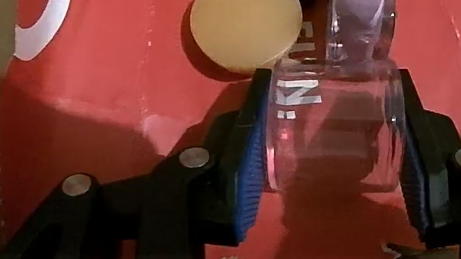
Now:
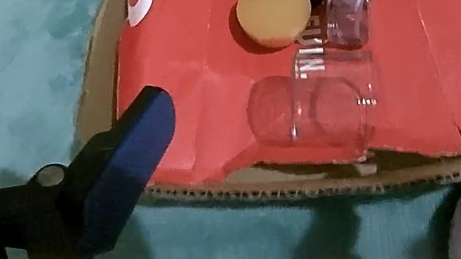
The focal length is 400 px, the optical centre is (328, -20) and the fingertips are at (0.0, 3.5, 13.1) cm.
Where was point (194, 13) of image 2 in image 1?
[131, 19]
